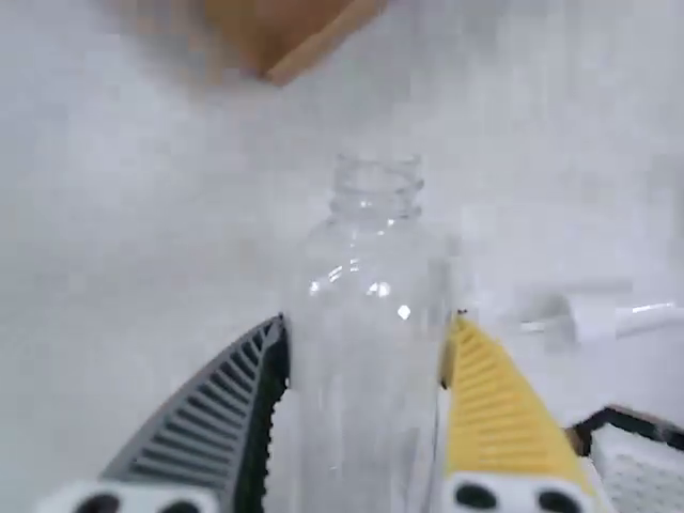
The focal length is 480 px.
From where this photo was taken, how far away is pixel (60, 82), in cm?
Somewhere near 17.6 cm.
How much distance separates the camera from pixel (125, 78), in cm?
About 17.5 cm.
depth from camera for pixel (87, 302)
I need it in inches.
Its depth is about 8.3 in.
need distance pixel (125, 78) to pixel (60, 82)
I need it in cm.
Best guess: 2.4 cm.
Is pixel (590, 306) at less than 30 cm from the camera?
Yes.
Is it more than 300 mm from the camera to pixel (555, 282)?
No.
